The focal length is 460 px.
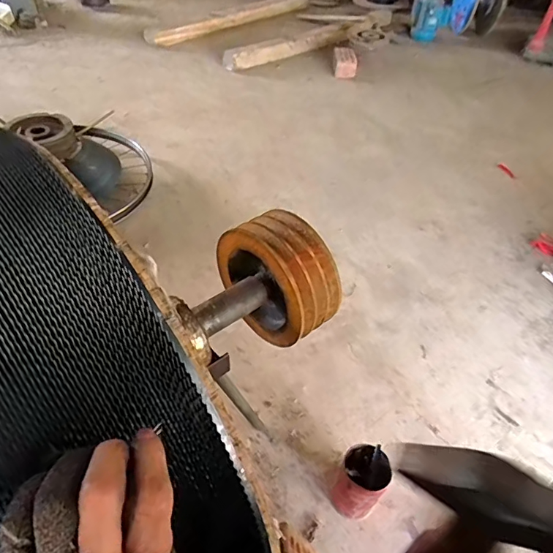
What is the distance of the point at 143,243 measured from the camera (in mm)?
1350

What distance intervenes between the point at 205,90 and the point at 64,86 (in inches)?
23.48

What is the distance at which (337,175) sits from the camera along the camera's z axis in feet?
5.585

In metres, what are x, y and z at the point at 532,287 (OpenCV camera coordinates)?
(0.737, 0.031, 1.321)

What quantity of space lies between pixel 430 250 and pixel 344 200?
1.134 ft

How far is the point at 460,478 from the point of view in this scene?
20.9 centimetres

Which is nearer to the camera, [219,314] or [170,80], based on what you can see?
[219,314]

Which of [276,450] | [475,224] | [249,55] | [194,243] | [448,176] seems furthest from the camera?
[249,55]

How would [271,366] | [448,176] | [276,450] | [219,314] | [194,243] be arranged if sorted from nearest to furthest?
[219,314]
[276,450]
[271,366]
[194,243]
[448,176]

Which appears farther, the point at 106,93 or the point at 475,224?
the point at 106,93

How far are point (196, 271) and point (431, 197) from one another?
92.1 centimetres

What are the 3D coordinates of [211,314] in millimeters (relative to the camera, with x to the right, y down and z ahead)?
(-89, 52, 633)

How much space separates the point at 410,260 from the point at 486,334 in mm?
304

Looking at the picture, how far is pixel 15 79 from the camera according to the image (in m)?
1.935

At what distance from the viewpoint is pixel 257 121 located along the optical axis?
77.44 inches

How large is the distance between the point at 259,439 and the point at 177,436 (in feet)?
2.203

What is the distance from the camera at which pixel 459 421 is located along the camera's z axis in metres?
1.013

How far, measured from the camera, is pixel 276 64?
2.336 m

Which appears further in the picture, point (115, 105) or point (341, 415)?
point (115, 105)

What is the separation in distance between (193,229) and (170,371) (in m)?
1.154

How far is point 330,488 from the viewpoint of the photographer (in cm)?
88.4

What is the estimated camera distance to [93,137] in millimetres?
1591

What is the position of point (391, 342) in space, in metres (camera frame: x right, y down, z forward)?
(0.288, 0.166, 1.149)
